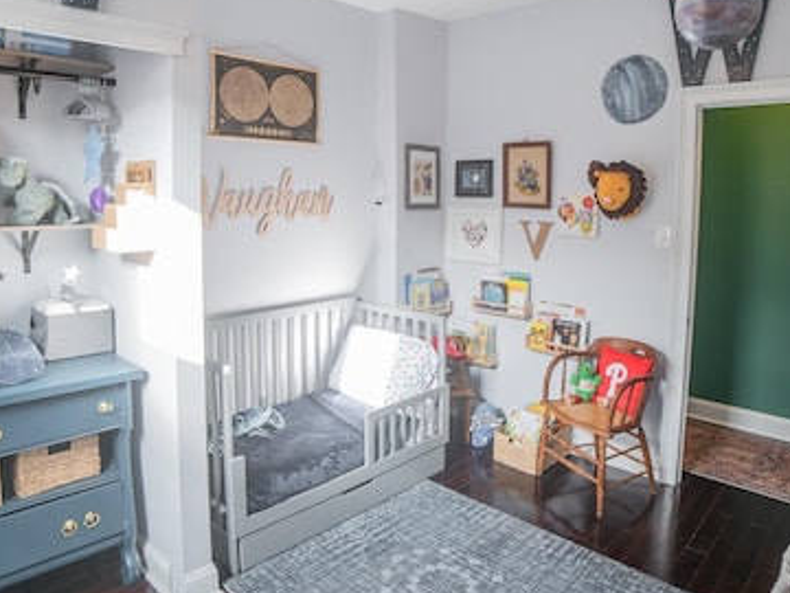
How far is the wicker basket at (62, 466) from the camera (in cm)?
212.1
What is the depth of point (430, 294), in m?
3.864
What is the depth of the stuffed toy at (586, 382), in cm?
313.1
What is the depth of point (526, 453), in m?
3.262
